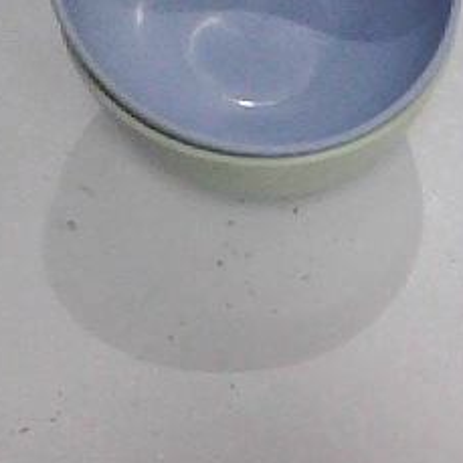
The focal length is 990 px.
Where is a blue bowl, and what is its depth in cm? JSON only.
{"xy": [267, 29], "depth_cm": 38.4}
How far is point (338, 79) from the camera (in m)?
0.379
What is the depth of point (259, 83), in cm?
38.5
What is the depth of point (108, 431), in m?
0.337
